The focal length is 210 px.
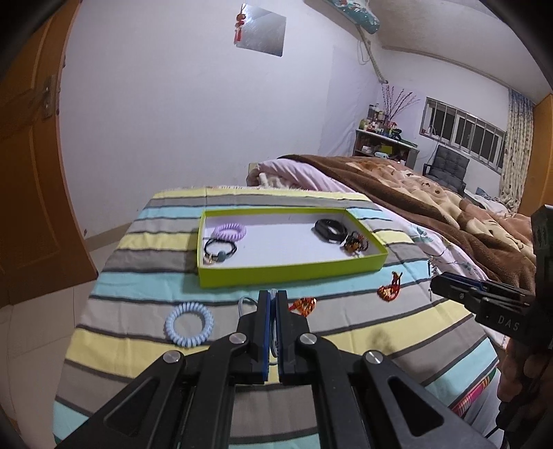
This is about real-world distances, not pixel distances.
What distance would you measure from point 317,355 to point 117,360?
20.8 centimetres

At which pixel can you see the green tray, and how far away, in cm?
(276, 274), 26.1 cm

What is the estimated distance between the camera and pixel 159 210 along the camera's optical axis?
397mm

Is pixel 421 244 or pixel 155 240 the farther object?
pixel 421 244

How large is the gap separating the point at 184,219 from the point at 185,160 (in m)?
1.003

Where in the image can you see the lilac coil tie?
[230,230]

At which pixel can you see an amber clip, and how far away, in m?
(355, 242), 0.339 m

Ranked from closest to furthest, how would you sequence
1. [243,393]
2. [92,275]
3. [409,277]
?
[243,393] → [409,277] → [92,275]

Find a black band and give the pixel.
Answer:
(330,230)

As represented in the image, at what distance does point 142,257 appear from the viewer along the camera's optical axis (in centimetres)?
27.6

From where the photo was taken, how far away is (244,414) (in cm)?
13.4

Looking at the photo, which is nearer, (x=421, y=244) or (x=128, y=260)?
(x=128, y=260)

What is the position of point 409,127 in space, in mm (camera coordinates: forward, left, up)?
(1994, -1707, 1432)

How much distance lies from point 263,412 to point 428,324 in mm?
245

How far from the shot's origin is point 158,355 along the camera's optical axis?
167mm

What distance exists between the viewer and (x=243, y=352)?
74 mm

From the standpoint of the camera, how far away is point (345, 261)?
0.913 feet

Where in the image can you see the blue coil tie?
(188, 324)

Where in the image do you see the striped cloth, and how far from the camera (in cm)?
(138, 242), 30.4 cm

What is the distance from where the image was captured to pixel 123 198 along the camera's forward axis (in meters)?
1.021

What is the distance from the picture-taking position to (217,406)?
1.71 inches

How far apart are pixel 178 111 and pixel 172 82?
7.42 inches

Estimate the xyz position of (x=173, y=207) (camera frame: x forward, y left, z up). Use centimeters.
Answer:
(41.7, 21.6, 7.4)
